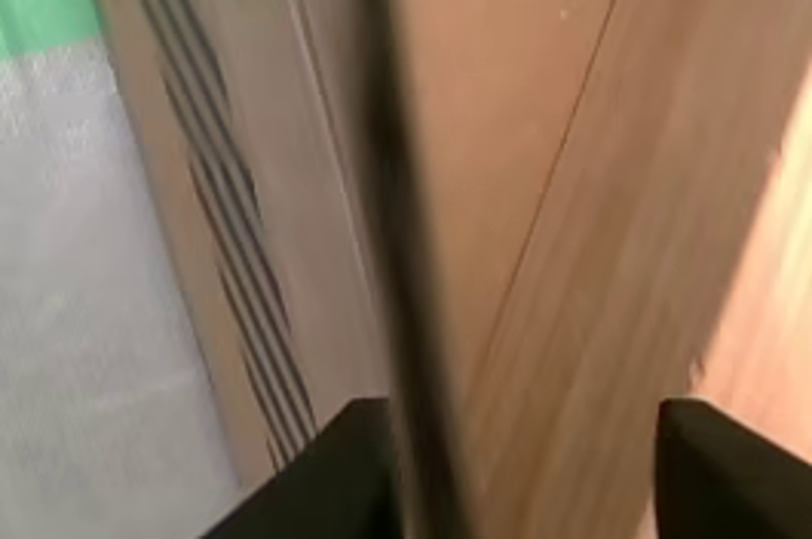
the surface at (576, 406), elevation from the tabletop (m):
0.042
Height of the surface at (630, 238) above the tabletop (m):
0.042
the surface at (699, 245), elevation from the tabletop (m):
0.060
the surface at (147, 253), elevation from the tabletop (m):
0.000
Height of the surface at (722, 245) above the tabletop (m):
0.065
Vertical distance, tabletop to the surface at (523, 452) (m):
0.030
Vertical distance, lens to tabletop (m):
0.229
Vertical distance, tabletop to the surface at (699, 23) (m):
0.043
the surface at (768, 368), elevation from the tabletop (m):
0.065
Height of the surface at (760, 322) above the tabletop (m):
0.066
